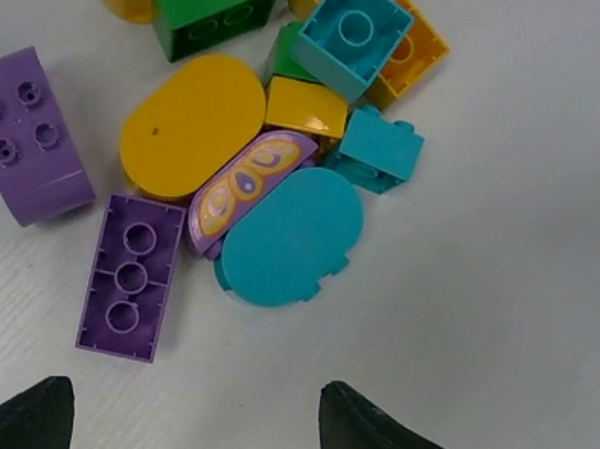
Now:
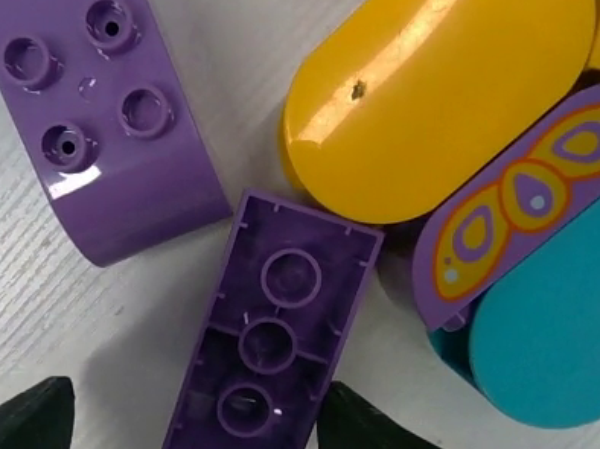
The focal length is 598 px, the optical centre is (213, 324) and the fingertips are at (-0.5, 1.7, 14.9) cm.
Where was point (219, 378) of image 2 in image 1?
[105, 300]
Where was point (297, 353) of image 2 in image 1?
[148, 282]
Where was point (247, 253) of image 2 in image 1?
[114, 228]
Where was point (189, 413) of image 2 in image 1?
[89, 321]
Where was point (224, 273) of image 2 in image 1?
[102, 239]
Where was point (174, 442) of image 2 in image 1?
[82, 338]
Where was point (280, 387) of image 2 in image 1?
[141, 302]
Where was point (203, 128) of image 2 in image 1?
[79, 148]
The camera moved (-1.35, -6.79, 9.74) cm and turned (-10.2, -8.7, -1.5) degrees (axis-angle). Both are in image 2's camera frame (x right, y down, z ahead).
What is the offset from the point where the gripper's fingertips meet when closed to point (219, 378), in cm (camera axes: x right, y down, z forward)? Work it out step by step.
In image 1: (105, 300)
Lens distortion: small
Without the rotation = (105, 300) rotated by (10.2, 8.7, 1.5) degrees = (198, 191)
Shift in y = 191 - 378 = -187 px
Pixels from centre = 191 - 324 = -133 px
Depth = (focal length * move down - pixels from centre * move ahead) / shift = (598 * (-6.79) - (-133) * 9.74) / (-187) = (-4060.42 - (-1295.42)) / (-187) = -2765 / (-187) = 14.8 cm
Right of the camera = (x - centre x) * depth / focal length = (219 - 213) * 14.8 / 598 = 0.1 cm
Down from the camera = (y - centre y) * depth / focal length = (378 - 324) * 14.8 / 598 = 1.3 cm
From the fingertips = (right, down, depth) - fingertips = (0.1, 1.3, 14.8) - (-0.5, 1.7, 14.9) = (0.6, -0.4, -0.1) cm
Would the fingertips close on that exact spot? yes
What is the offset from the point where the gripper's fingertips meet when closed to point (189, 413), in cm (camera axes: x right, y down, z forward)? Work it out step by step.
In image 1: (89, 321)
Lens distortion: small
Without the rotation = (89, 321) rotated by (10.2, 8.7, 1.5) degrees = (182, 212)
Shift in y = 212 - 413 = -201 px
Pixels from centre = 212 - 324 = -112 px
Depth = (focal length * move down - pixels from centre * move ahead) / shift = (598 * (-6.79) - (-112) * 9.74) / (-201) = (-4060.42 - (-1090.88)) / (-201) = -2969.54 / (-201) = 14.8 cm
Right of the camera = (x - centre x) * depth / focal length = (189 - 213) * 14.8 / 598 = -0.6 cm
Down from the camera = (y - centre y) * depth / focal length = (413 - 324) * 14.8 / 598 = 2.2 cm
From the fingertips = (right, down, depth) - fingertips = (-0.6, 2.2, 14.8) - (-0.5, 1.7, 14.9) = (-0.1, 0.5, -0.1) cm
Would the fingertips close on that exact spot? yes
